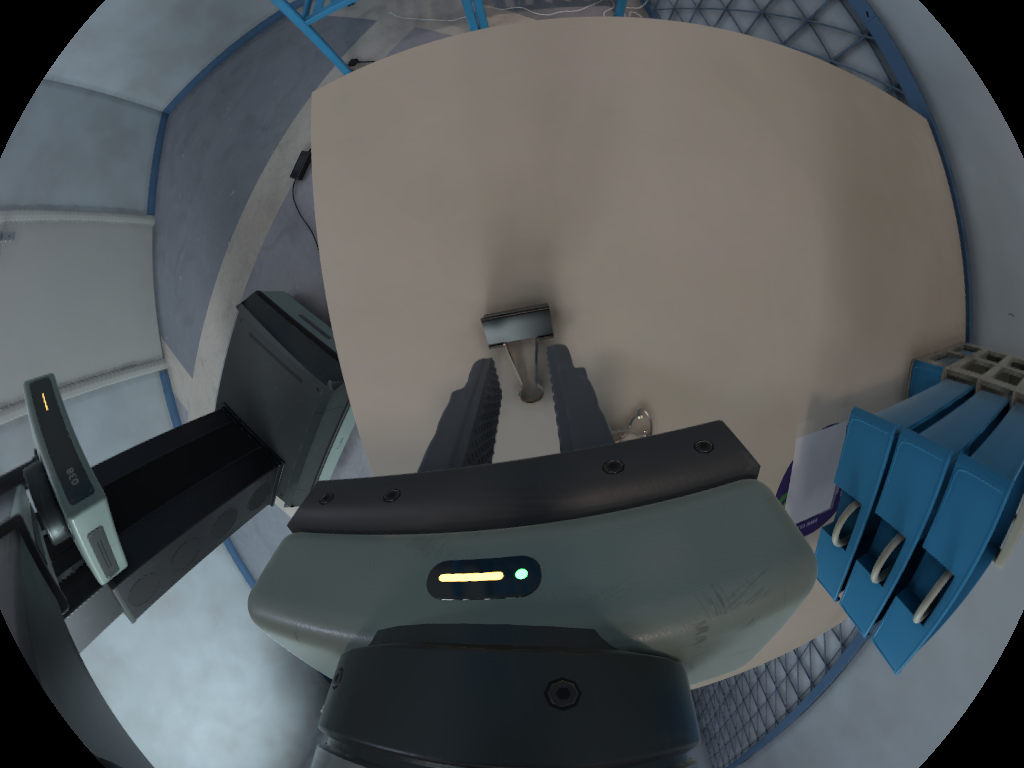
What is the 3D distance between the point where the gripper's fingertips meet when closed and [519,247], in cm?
8.1

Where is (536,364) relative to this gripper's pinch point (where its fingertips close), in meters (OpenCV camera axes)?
(0.009, -0.005, 0.026)

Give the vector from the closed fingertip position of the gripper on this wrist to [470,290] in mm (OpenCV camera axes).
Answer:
(-33, -53, 25)

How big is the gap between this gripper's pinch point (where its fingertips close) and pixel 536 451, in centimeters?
7.2

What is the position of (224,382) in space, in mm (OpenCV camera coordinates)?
(-908, -5, 794)

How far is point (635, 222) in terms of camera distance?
0.628 ft

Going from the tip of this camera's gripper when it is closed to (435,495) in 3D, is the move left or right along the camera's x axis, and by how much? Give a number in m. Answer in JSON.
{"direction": "left", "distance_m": 0.023}

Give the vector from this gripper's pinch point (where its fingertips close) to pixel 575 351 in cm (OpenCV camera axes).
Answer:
(3.5, -1.4, 2.9)

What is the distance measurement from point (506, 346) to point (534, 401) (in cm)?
4.1

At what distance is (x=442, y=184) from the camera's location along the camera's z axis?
196mm

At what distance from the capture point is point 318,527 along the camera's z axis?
0.215 feet

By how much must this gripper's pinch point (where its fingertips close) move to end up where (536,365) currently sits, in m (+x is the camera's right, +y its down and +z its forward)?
(0.009, -0.005, 0.026)

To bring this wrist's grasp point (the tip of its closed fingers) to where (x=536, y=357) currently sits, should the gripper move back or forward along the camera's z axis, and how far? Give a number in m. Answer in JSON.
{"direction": "forward", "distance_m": 0.024}

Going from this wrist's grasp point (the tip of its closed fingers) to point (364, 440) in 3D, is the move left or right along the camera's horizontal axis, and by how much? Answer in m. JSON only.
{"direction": "left", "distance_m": 0.121}

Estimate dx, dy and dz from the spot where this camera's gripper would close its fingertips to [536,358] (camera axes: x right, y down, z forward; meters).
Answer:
(0.009, -0.009, 0.024)

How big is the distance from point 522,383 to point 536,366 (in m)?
0.015

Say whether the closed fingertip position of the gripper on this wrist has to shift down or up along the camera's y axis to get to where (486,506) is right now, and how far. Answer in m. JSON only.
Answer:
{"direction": "down", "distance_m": 0.031}

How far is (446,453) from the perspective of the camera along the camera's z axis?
4.09 inches

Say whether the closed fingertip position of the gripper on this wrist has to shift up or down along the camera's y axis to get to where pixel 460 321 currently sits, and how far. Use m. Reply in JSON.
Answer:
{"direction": "up", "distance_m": 0.034}
